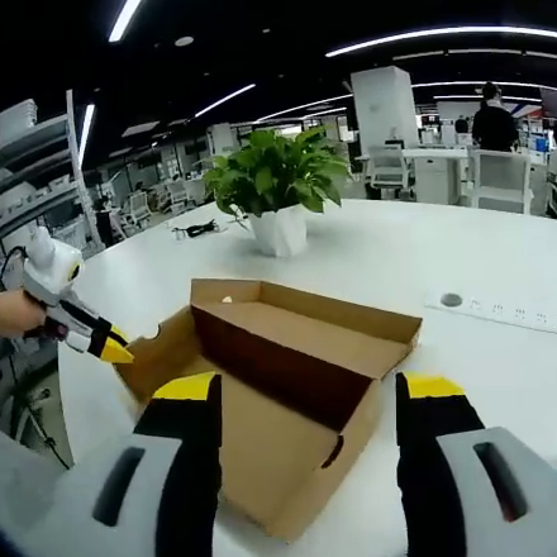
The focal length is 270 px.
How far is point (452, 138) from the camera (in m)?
4.286
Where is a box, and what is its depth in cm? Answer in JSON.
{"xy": [301, 358], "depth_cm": 25.2}
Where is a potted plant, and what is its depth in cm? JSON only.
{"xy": [301, 180], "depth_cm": 60.3}
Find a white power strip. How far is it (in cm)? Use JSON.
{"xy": [490, 310], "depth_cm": 35.6}
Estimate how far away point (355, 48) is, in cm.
311.4
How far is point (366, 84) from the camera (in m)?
4.568
